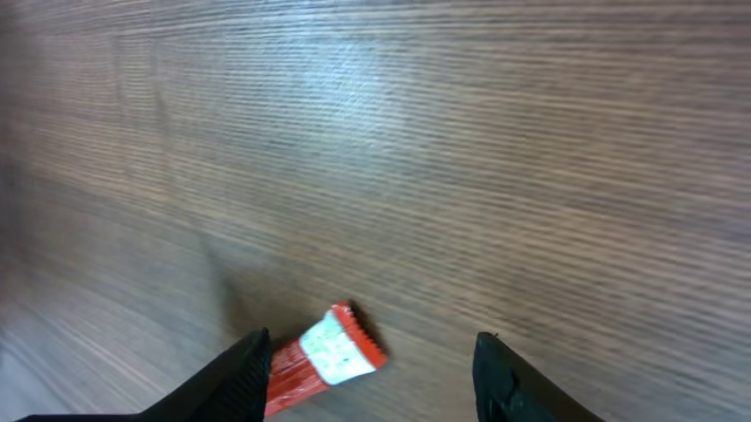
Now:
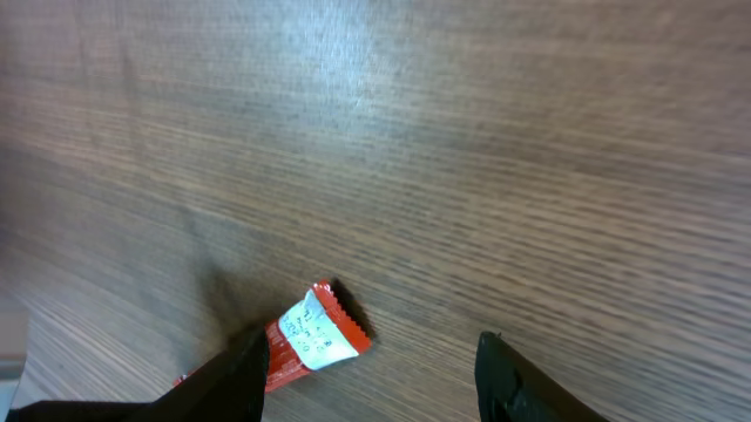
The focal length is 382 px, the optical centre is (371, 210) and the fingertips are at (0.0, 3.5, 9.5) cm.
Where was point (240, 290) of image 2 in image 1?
[261, 310]
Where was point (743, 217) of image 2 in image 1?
[711, 247]
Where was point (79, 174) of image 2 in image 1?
[111, 202]
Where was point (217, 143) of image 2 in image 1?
[243, 177]
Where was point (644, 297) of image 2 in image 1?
[631, 316]
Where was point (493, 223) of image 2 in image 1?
[495, 251]
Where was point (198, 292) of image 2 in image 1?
[221, 312]
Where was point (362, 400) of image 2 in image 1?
[377, 413]
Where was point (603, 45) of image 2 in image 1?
[585, 99]
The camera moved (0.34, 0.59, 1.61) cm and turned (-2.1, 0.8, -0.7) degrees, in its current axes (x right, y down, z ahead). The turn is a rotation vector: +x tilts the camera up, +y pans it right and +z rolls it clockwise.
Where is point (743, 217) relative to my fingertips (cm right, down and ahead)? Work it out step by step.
Same point in image 1: (711, 247)
Lens distortion: small
Without the rotation = (711, 247) rotated by (2.1, -0.8, 0.7) degrees = (700, 237)
Parallax in x = 700 - 743 = -43 px
Pixels from centre = 700 - 371 = 329 px
Depth = (focal length * move right - pixels from centre * move ahead) / parallax = (382 * 0.34 - 329 * 1.61) / (-43) = (129.88 - 529.69) / (-43) = -399.81 / (-43) = 9.3 cm
Right of the camera = (x - centre x) * depth / focal length = (743 - 371) * 9.3 / 382 = 9.1 cm
Down from the camera = (y - centre y) * depth / focal length = (217 - 210) * 9.3 / 382 = 0.2 cm
Offset = (right, down, depth) - fingertips = (9.1, 0.2, 9.3) - (0.0, 3.5, 9.5) = (9.1, -3.3, -0.2) cm
Is that point where the fingertips would close? no
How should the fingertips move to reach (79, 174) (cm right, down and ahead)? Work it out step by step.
Same point in image 1: (111, 202)
Lens distortion: small
Without the rotation = (111, 202) rotated by (2.1, -0.8, 0.7) degrees = (103, 185)
Parallax in x = 103 - 79 = 24 px
Pixels from centre = 103 - 371 = -268 px
Depth = (focal length * move right - pixels from centre * move ahead) / parallax = (382 * 0.34 - (-268) * 1.61) / 24 = (129.88 - (-431.48)) / 24 = 561.36 / 24 = 23.4 cm
Right of the camera ≈ -18.2 cm
Down from the camera ≈ -2.2 cm
Offset = (right, down, depth) - fingertips = (-18.2, -2.2, 23.4) - (0.0, 3.5, 9.5) = (-18.2, -5.7, 13.9) cm
Is that point where the fingertips would close? no
